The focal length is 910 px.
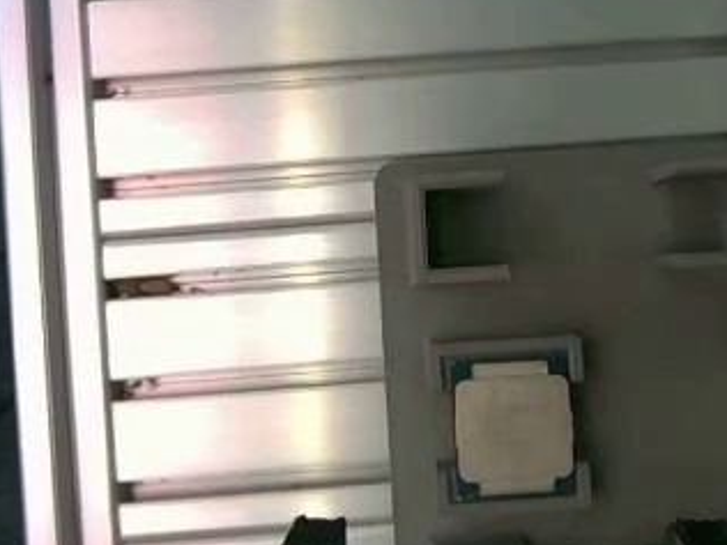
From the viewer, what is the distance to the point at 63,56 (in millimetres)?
366

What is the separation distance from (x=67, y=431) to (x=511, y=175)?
202 mm

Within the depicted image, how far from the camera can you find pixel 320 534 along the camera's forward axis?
0.143 meters

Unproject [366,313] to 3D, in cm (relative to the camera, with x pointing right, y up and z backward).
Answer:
(0.2, -1.6, -36.1)

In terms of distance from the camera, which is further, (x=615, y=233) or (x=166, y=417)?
(x=166, y=417)

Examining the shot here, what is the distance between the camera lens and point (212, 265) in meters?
0.367

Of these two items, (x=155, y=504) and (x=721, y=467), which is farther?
(x=155, y=504)

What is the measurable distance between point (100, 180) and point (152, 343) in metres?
0.068

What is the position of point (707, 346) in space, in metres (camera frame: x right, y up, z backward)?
(0.134, -0.029, -0.347)

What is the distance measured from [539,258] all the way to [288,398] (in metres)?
0.112

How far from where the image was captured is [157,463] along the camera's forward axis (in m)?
0.371

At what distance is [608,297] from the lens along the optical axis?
0.349m

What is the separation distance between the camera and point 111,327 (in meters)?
0.369

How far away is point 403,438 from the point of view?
356 millimetres

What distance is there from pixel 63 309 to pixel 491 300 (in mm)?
170

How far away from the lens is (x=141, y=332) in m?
0.369

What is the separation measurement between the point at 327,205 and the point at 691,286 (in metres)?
0.146

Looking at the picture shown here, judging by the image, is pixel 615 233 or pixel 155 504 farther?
pixel 155 504

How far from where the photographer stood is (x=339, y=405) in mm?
363

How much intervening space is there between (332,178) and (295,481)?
0.393 ft

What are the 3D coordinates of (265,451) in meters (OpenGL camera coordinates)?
(-0.037, -0.070, -0.367)
